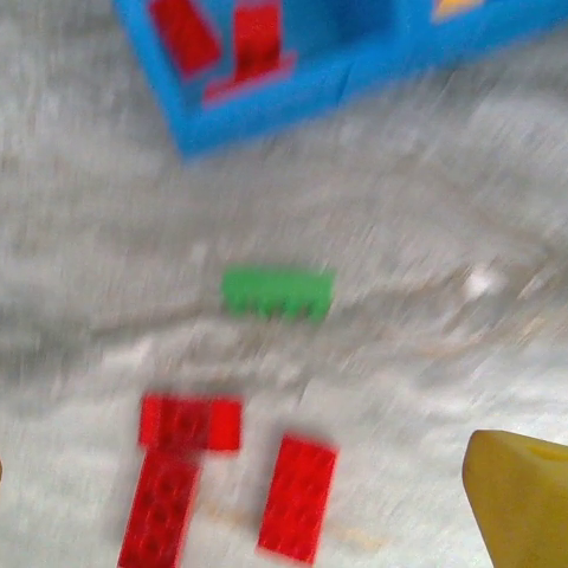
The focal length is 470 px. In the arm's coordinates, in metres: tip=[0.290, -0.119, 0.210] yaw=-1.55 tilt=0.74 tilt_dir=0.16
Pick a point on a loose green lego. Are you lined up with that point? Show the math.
Loose green lego: at (277, 292)
Going straight down, the gripper lands at: (271, 433)
Offset right in the picture: about 0.008 m
Offset up in the picture: about 0.078 m
Picture right, in the arm's axes = (cos(yaw), sin(yaw)) = (cos(-1.55), sin(-1.55)) = (0.021, -1.000)
Picture up, in the arm's axes = (-sin(yaw), cos(yaw)) = (1.000, 0.021)
Move = offset right * picture right + offset up * picture up = 0.008 * (0.021, -1.000) + 0.078 * (1.000, 0.021) = (0.078, -0.006) m
Target = tip + move = (0.290, -0.119) + (0.078, -0.006) = (0.368, -0.125) m
Length of the move = sqrt(0.078^2 + (-0.006)^2) = 0.078 m
Lined up (within 0.02 m)? 0.078 >= 0.02, so no
